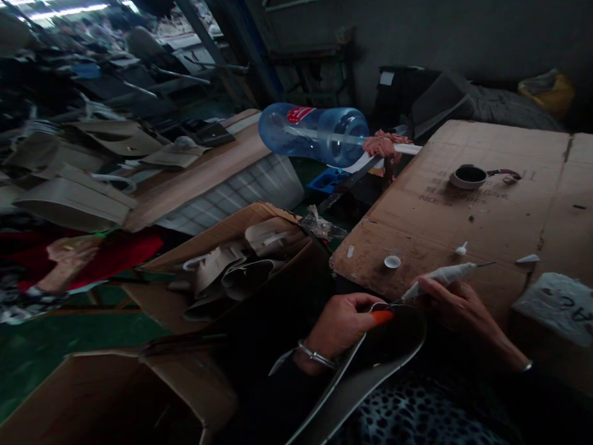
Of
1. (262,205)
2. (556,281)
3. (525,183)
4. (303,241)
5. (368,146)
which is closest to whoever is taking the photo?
(556,281)

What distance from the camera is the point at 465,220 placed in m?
0.350

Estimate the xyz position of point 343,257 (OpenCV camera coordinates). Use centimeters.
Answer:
(10.1, 9.9, 41.9)

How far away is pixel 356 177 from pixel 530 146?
0.477 metres

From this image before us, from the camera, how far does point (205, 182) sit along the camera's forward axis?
957 mm

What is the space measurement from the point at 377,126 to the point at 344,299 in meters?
1.755

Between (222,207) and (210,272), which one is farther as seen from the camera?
(222,207)

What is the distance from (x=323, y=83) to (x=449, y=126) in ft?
4.563

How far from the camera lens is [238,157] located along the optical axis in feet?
3.368

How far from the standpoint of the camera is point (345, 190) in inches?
21.78

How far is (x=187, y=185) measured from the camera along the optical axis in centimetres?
98.0

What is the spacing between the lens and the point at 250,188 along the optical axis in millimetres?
1108

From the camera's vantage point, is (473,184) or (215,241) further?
(215,241)

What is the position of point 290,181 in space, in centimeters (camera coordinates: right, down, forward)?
(-2.4, -32.9, 125.5)

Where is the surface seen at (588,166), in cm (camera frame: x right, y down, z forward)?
(66.4, -17.1, 30.2)

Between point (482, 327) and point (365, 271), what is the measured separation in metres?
0.207

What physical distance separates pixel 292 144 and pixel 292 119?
14.2 cm

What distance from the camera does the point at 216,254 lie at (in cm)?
102.1

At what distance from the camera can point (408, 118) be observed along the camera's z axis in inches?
35.24

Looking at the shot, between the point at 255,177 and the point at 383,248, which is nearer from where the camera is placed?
the point at 383,248

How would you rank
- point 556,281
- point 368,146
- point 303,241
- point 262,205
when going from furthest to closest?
point 262,205, point 303,241, point 368,146, point 556,281

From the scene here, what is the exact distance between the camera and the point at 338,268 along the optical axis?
412 millimetres

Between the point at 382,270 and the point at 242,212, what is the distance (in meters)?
0.853
